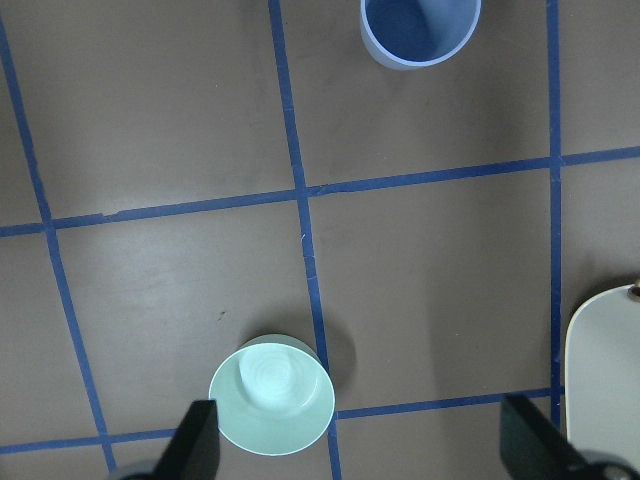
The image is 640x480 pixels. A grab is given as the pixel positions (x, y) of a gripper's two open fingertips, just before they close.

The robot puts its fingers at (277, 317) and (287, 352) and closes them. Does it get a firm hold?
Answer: Yes

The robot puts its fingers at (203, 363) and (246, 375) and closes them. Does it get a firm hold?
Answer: Yes

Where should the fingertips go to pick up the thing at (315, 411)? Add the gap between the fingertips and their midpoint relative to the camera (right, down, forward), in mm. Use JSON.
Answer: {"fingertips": [[311, 390], [343, 395]], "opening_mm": 33, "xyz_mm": [5, 154, 469]}

